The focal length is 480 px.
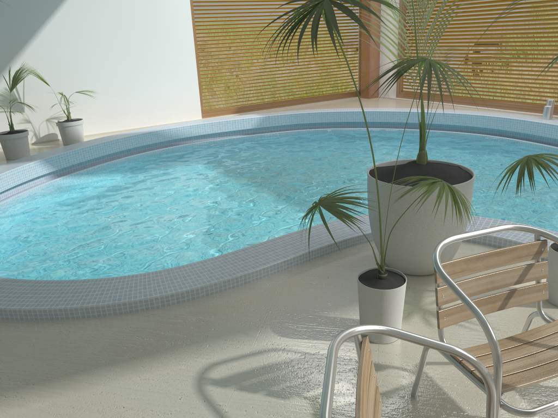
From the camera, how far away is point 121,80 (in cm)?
837

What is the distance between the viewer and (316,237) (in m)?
3.59

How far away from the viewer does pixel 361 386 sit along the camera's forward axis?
1222 mm

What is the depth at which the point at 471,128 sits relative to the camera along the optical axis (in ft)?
27.2

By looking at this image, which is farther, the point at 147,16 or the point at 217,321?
the point at 147,16

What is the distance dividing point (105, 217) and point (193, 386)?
338 cm

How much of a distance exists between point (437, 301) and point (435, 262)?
0.54 feet

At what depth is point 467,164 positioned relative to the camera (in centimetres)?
650

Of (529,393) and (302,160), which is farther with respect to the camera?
(302,160)

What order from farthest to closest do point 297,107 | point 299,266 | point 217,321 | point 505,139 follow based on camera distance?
1. point 297,107
2. point 505,139
3. point 299,266
4. point 217,321

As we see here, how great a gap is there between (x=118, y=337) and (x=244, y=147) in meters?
5.71

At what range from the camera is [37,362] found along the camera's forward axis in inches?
97.0

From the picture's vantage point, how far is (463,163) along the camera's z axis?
21.4ft

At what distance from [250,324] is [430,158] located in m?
4.94

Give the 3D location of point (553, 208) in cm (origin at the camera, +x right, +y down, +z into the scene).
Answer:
(274, 0, 482)

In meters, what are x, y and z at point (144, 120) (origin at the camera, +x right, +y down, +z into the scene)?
(-2.44, -1.62, 8.77)

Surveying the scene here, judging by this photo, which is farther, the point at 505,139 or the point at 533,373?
the point at 505,139

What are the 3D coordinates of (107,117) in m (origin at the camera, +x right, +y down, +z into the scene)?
(-2.99, -1.59, 8.41)

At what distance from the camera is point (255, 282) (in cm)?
315

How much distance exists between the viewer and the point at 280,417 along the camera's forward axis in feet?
6.67

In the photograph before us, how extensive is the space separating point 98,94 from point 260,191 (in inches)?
163

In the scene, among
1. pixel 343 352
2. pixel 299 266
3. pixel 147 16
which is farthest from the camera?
pixel 147 16

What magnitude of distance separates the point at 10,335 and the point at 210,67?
49.1 ft
